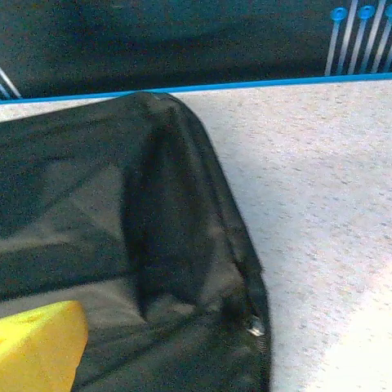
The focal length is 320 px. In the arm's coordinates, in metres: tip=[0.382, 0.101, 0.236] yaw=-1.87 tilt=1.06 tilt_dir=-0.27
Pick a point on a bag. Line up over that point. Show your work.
Bag: pixel (100, 230)
Spot straight below the gripper: (255, 378)
Offset right in the image: about -0.121 m
Offset up in the image: about 0.101 m
Image right, in the arm's axes = (cos(yaw), sin(yaw)) = (cos(-1.87), sin(-1.87)) = (-0.295, -0.956)
Image up, in the arm's axes = (-sin(yaw), cos(yaw)) = (0.956, -0.295)
Move = offset right * image right + offset up * image up = -0.121 * (-0.295, -0.956) + 0.101 * (0.956, -0.295) = (0.132, 0.086) m
New position = tip + move = (0.382, 0.101) + (0.132, 0.086) = (0.514, 0.187) m
Distance to move = sqrt(0.132^2 + 0.086^2) = 0.158 m
Lined up before moving (within 0.02 m)? 0.158 >= 0.02, so no
